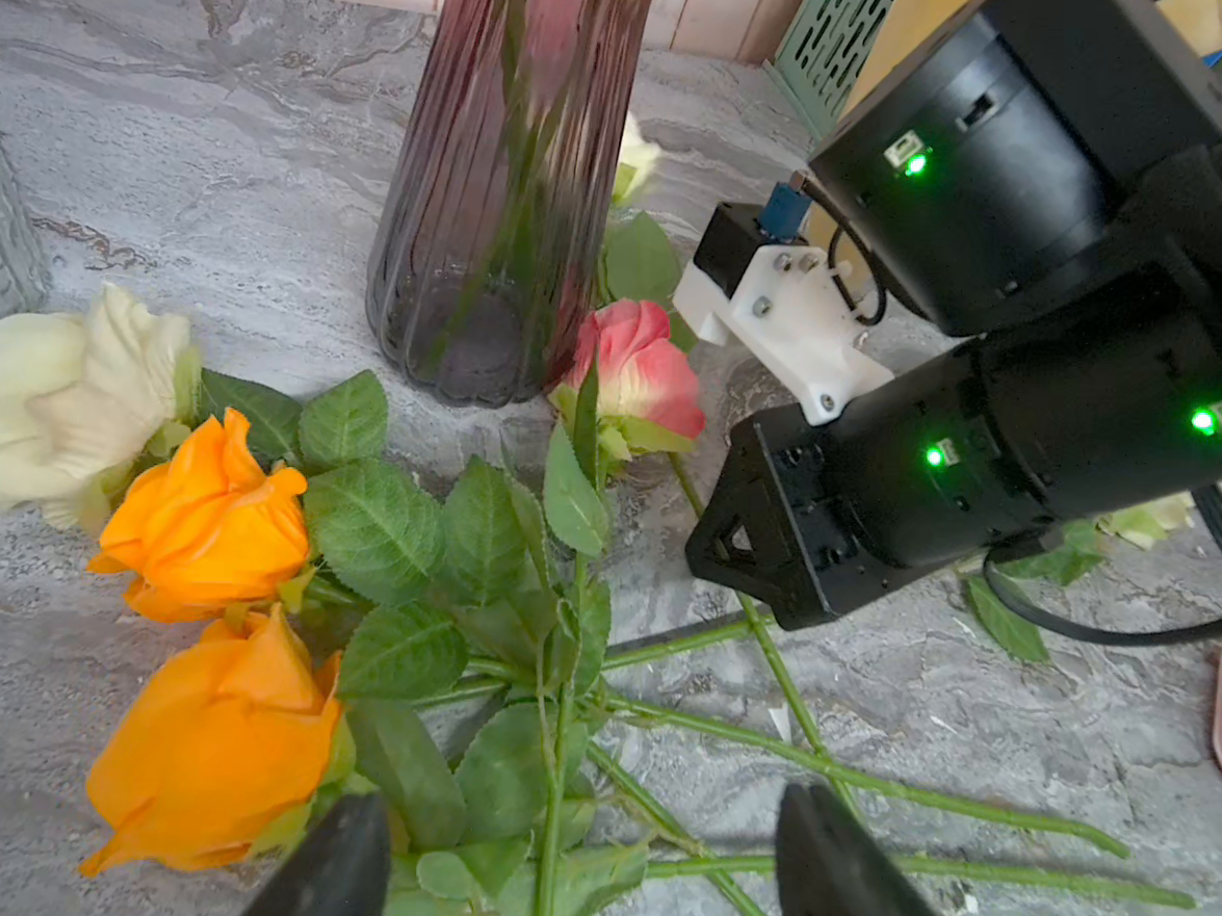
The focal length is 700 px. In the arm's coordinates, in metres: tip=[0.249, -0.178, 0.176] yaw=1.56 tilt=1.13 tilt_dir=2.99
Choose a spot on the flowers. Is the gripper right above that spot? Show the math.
Flowers: pixel (554, 753)
Spot straight below the gripper: (451, 892)
Offset right in the image ≈ 0.030 m
Offset up in the image ≈ 0.035 m
Image right, in the arm's axes = (cos(yaw), sin(yaw)) = (cos(1.56), sin(1.56)) = (0.011, 1.000)
Image up, in the arm's axes = (-sin(yaw), cos(yaw)) = (-1.000, 0.011)
Move = offset right · image right + offset up · image up = 0.030 · (0.011, 1.000) + 0.035 · (-1.000, 0.011) = (-0.035, 0.030) m
New position = tip + move = (0.249, -0.178) + (-0.035, 0.030) = (0.214, -0.148) m
Distance to move = √((-0.035)² + 0.030²) = 0.046 m
Lined up (within 0.02 m)? 0.046 ≥ 0.02, so no
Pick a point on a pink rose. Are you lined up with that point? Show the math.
Pink rose: pixel (638, 371)
Spot straight below the gripper: (451, 892)
Offset right in the image ≈ 0.057 m
Offset up in the image ≈ 0.173 m
Image right, in the arm's axes = (cos(yaw), sin(yaw)) = (cos(1.56), sin(1.56)) = (0.011, 1.000)
Image up, in the arm's axes = (-sin(yaw), cos(yaw)) = (-1.000, 0.011)
Move = offset right · image right + offset up · image up = 0.057 · (0.011, 1.000) + 0.173 · (-1.000, 0.011) = (-0.172, 0.059) m
New position = tip + move = (0.249, -0.178) + (-0.172, 0.059) = (0.077, -0.119) m
Distance to move = √((-0.172)² + 0.059²) = 0.182 m
Lined up (within 0.02 m)? 0.182 ≥ 0.02, so no
